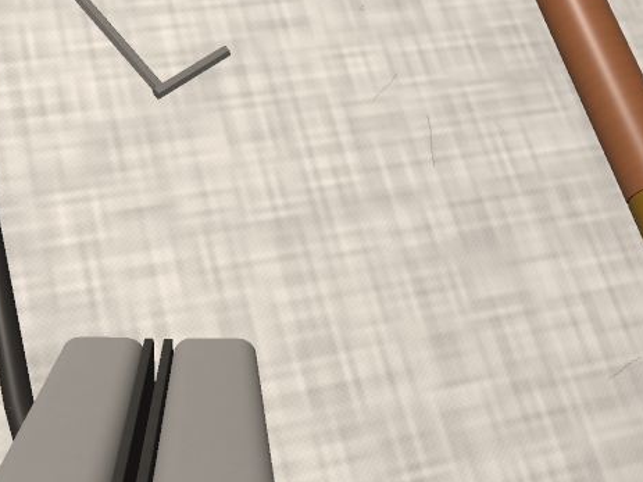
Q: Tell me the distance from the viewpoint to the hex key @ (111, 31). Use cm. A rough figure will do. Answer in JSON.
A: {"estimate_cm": 25}
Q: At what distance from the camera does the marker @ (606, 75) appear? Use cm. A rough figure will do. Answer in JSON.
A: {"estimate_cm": 27}
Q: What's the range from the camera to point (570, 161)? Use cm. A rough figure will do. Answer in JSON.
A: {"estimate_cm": 27}
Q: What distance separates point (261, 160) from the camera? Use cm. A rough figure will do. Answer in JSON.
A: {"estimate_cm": 25}
